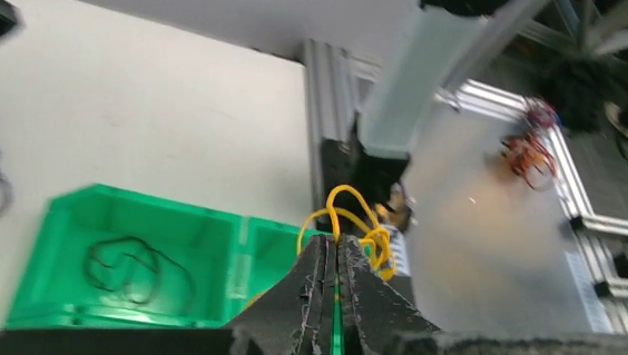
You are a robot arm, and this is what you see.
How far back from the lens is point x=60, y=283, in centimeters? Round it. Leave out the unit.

46

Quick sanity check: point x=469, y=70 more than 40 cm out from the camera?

Yep

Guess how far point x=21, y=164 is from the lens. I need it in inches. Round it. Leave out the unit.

20

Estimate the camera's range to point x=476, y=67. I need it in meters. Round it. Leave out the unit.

0.85

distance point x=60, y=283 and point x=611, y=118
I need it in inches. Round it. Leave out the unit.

140

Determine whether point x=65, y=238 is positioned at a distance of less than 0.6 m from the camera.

Yep

